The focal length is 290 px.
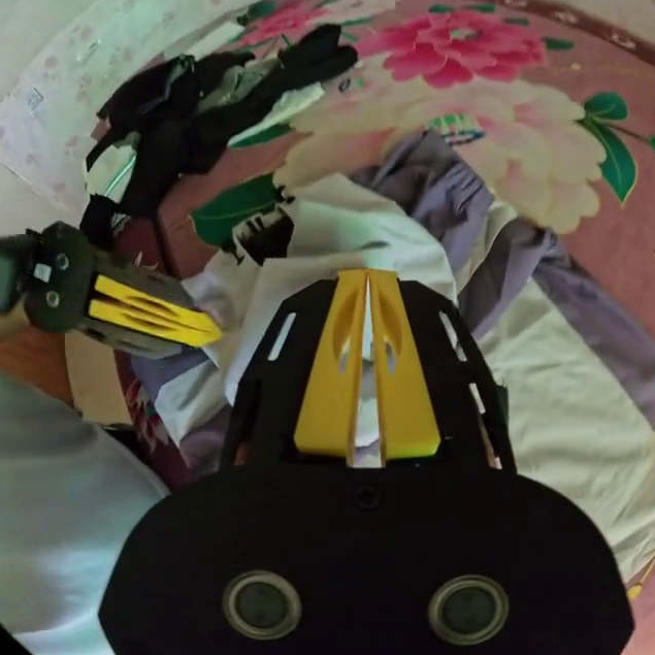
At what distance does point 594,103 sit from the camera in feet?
1.053

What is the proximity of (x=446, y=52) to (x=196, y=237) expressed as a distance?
780 mm

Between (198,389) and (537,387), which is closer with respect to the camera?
(537,387)

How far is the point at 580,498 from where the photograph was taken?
0.202 meters

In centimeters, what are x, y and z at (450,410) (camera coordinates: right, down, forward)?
(3.0, 2.2, 6.8)

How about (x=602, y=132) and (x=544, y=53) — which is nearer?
(x=602, y=132)

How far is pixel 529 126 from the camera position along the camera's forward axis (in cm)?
36.0

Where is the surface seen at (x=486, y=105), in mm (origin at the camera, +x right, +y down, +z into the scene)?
(309, -431, 400)

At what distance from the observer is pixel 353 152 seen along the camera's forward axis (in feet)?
1.484

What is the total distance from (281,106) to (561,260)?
2.159 feet

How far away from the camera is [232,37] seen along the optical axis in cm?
94.8

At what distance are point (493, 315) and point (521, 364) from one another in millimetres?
64

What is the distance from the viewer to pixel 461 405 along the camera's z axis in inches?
2.66

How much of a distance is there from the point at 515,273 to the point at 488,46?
0.755 meters

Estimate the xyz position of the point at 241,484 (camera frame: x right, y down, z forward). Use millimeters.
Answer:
(-18, 32, 55)

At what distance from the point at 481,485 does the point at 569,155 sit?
0.569 m

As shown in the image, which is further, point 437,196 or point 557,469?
point 437,196

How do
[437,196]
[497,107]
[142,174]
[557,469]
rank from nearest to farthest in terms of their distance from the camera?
[557,469]
[437,196]
[497,107]
[142,174]

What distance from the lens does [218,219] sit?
0.492m

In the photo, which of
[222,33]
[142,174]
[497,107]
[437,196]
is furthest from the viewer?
[222,33]

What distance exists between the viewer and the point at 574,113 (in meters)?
0.333

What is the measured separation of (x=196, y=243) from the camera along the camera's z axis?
19.22 inches

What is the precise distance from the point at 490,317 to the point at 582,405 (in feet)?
0.498
